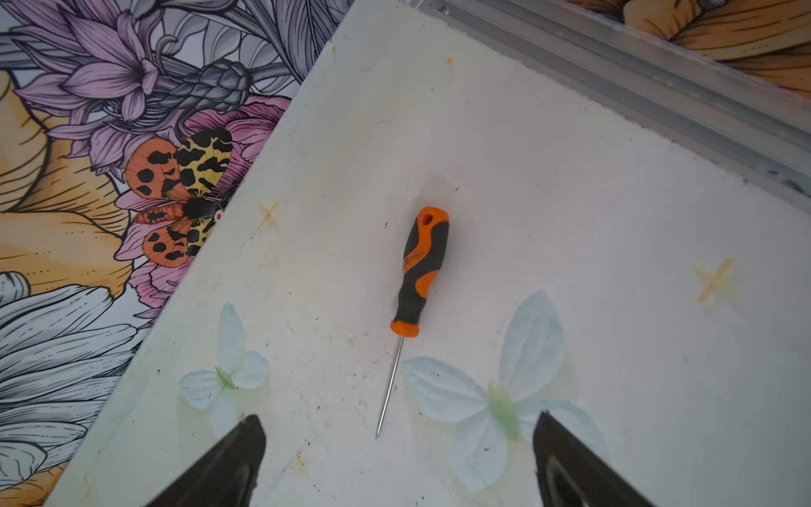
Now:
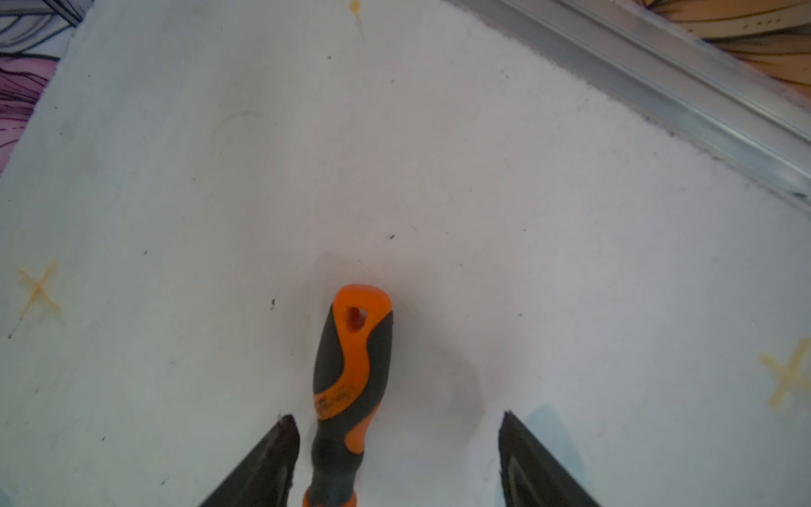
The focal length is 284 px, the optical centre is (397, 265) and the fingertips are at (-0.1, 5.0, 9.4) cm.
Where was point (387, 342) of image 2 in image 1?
[444, 236]
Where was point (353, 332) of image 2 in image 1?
[425, 225]
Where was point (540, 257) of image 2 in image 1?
[547, 203]
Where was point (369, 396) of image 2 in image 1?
[431, 260]
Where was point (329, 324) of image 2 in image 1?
[418, 224]
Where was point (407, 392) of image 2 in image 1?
[457, 278]
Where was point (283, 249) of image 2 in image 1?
[394, 195]
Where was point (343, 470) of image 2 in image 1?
[413, 301]
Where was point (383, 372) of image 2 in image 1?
[440, 251]
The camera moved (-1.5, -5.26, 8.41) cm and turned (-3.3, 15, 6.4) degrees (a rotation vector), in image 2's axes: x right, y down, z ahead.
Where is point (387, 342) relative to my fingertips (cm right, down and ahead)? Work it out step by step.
Match in image 1: (444, 236)
Lens distortion: small, but non-square pixels can throw off triangulation
Depth ≈ 9.5 cm
Right of the camera ≈ -0.3 cm
Down from the camera ≈ 2.4 cm
From the fingertips = (right, down, depth) - fingertips = (-0.3, 2.4, 9.5) - (-0.1, 5.0, 9.4) = (-0.2, -2.6, 0.1) cm
Between the fingers? no
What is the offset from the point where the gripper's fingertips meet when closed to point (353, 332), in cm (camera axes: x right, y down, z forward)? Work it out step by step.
Match in image 1: (425, 225)
Lens distortion: small
Corrected for the turn = (425, 225) rotated by (3.3, -15, -6.4) degrees = (344, 209)
Disparity in y = 209 - 332 = -123 px
Pixels from centre = 209 - 265 = -56 px
Depth = (focal length · move down - pixels from centre · move ahead) / disparity = (284 · (-5.26) - (-56) · 8.41) / (-123) = (-1493.84 - (-470.96)) / (-123) = -1022.88 / (-123) = 8.3 cm
Right of the camera ≈ -1.3 cm
Down from the camera ≈ 1.8 cm
From the fingertips = (right, down, depth) - fingertips = (-1.3, 1.8, 8.3) - (-0.1, 5.0, 9.4) = (-1.2, -3.2, -1.1) cm
Between the fingers? no
